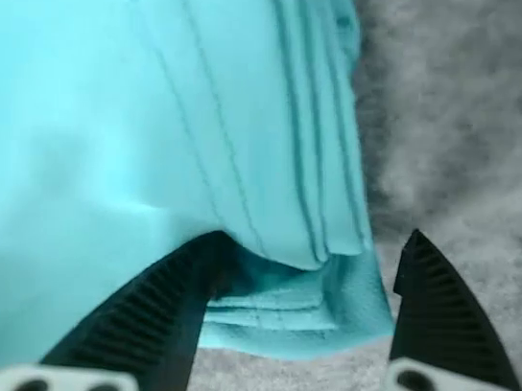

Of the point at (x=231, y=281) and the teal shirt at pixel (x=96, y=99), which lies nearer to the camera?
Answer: The teal shirt at pixel (x=96, y=99)
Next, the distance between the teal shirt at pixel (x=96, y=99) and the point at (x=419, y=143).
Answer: Roughly 7.7 cm
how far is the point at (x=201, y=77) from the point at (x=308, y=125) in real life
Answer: Roughly 2.6 cm
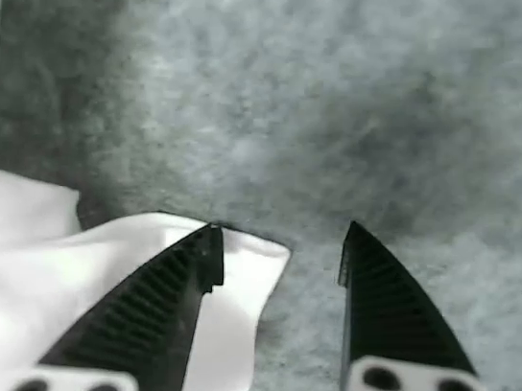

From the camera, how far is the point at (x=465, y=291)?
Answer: Roughly 14.0 cm
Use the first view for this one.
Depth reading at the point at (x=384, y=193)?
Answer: Roughly 11.4 cm
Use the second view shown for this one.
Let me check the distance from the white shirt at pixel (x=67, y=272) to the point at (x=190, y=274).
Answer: Roughly 4.9 cm
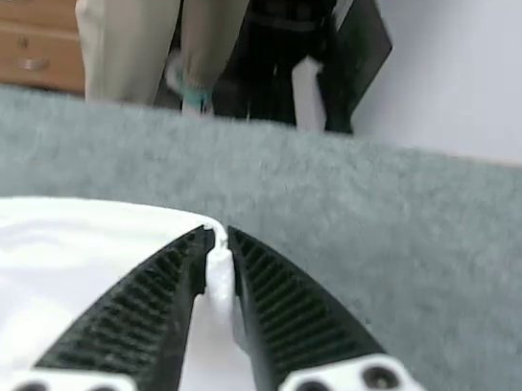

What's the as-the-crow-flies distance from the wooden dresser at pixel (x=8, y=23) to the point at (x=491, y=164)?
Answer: Roughly 95.6 cm
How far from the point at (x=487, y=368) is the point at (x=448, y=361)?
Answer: Roughly 2.4 cm
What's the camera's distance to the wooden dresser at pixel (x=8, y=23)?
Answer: Roughly 89.3 cm
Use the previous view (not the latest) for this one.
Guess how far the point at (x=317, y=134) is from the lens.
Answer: Roughly 10.5 cm
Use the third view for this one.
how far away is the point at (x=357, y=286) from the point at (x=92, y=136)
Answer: Roughly 20.8 cm
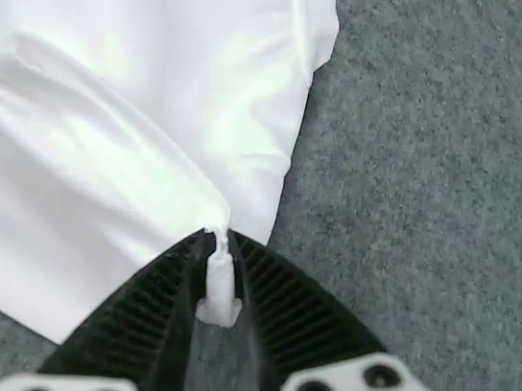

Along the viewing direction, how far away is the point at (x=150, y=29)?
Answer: Roughly 20.1 cm
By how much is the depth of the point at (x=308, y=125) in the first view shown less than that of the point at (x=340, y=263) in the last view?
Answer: 13.6 cm
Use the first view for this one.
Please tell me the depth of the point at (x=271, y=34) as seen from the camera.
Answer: Roughly 8.5 cm
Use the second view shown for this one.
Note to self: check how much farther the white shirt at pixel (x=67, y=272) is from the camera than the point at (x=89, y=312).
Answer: Roughly 3.9 cm
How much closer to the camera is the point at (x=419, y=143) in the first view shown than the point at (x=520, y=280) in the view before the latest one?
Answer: 19.0 cm
